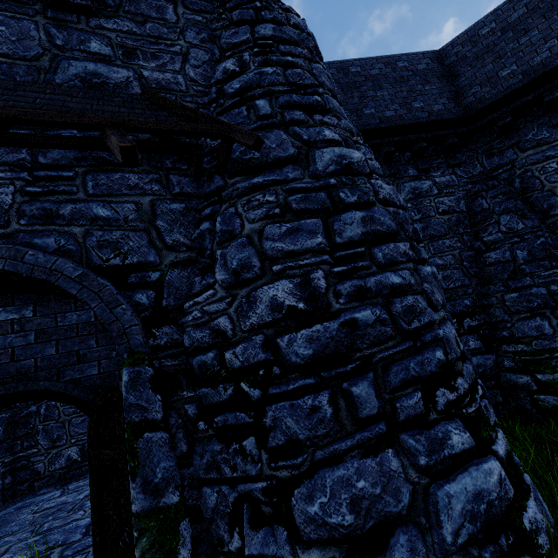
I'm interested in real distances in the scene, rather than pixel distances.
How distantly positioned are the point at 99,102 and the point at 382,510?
5408mm

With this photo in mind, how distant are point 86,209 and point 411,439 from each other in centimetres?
460

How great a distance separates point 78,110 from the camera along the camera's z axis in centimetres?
301

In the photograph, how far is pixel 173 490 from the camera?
9.32ft

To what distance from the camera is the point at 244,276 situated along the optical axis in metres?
3.15

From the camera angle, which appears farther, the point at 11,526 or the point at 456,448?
the point at 11,526

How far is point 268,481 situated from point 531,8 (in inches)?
482

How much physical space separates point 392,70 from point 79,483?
15.4 meters

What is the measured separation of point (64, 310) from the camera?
13.0 feet

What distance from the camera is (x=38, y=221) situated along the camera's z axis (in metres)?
3.29

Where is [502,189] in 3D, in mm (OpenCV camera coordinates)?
(6165, -2464, 7691)

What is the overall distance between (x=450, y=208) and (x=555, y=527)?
7.00m

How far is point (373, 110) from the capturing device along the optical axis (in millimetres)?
7992

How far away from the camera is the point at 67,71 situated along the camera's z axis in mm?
3922

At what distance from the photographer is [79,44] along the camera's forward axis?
4098 millimetres

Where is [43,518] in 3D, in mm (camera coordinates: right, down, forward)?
(-5448, 5529, 6445)

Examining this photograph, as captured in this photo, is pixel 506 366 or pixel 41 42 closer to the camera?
pixel 41 42

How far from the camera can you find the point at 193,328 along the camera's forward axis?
10.7 feet

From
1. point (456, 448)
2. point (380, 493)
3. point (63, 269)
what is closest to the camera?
point (380, 493)

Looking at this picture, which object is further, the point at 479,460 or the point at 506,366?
the point at 506,366

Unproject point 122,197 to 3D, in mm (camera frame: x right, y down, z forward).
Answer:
(-2067, -1077, 3686)

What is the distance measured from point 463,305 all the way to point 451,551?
6068 millimetres

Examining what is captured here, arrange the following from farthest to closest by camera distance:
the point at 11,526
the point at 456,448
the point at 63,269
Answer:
the point at 11,526 → the point at 63,269 → the point at 456,448
